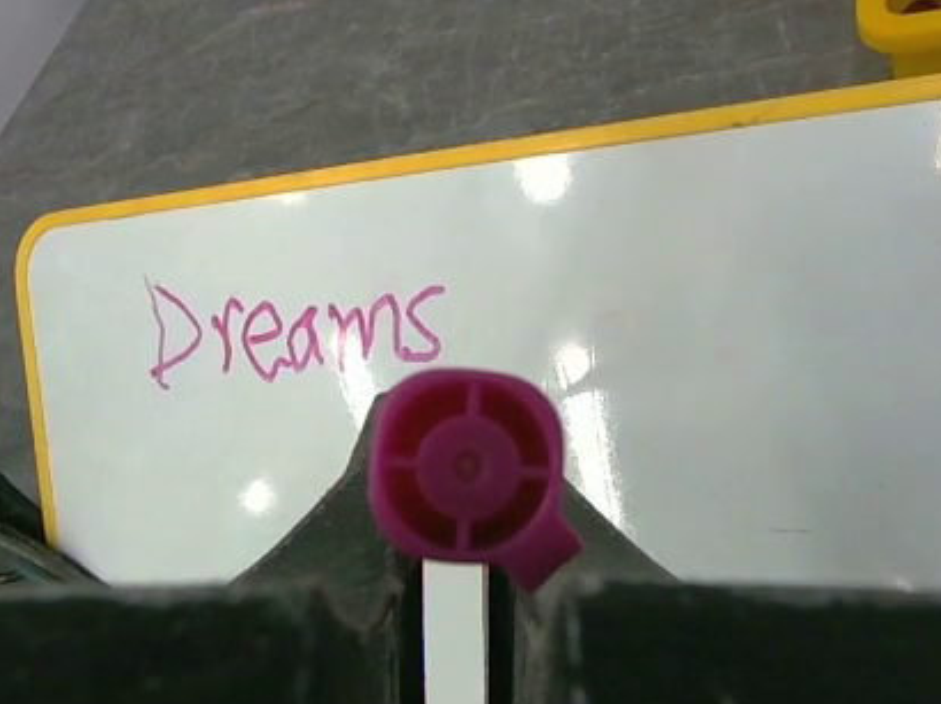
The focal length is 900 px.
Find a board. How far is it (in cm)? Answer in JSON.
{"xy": [813, 322], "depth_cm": 21.9}
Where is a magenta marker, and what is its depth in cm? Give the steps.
Location: (467, 487)
Edge pixels: (370, 470), (562, 486)
Apparent size = √((562 − 370)² + (486 − 470)²) = 193 px
Real size ≈ 1.5 cm
Distance from the camera = focal length × real size / apparent size = 900 × 1.5 / 193 = 7.0 cm
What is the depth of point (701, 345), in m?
0.23
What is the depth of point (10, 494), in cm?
36.1
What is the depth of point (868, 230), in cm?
21.1
